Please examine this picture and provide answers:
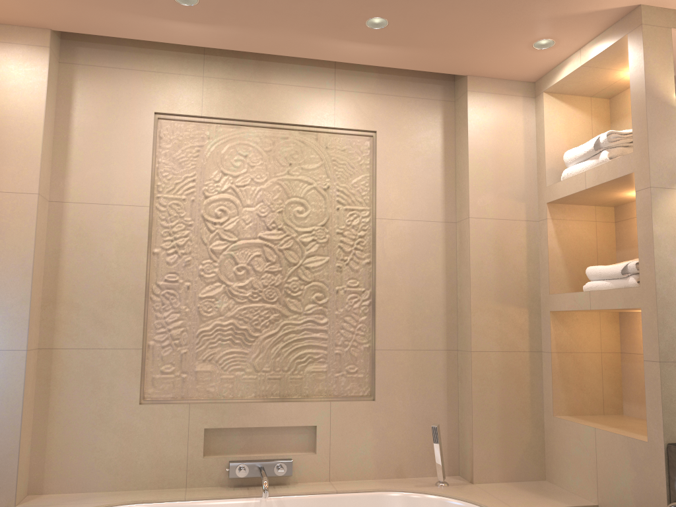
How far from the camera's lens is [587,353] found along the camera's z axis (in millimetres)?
2800

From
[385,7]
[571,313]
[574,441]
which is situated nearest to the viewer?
[385,7]

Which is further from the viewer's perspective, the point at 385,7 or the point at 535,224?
the point at 535,224

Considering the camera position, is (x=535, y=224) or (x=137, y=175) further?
(x=535, y=224)

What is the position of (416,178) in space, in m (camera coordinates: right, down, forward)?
(0.40, -0.38, 2.96)

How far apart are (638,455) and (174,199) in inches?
86.3

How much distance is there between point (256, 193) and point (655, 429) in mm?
1915

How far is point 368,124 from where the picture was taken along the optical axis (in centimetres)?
294

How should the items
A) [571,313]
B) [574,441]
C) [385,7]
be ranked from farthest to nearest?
[571,313] → [574,441] → [385,7]

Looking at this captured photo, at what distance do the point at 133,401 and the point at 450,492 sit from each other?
1.44m

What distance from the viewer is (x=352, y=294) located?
2.85m

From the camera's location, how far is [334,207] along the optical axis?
288 centimetres

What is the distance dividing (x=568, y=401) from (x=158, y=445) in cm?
188

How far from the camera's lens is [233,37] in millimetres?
2566

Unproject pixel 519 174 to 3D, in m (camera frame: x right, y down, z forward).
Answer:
(0.90, -0.39, 2.92)

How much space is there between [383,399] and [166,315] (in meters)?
1.09

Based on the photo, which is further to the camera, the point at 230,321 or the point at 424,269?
the point at 424,269

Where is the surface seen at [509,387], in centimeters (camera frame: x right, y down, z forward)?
(82, 63, 278)

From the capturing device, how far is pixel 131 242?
103 inches

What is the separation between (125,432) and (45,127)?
135 centimetres

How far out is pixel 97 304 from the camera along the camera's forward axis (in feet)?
8.41

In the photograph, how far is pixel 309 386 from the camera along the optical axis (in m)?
2.75

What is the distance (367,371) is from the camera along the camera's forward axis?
282 cm
